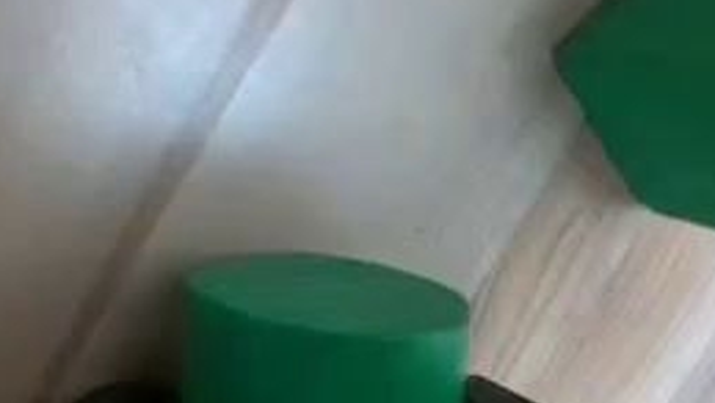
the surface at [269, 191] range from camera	101 mm
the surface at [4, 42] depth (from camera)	84 mm
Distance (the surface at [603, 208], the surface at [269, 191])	49 mm
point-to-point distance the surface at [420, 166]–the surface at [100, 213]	39 mm
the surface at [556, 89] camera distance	118 mm
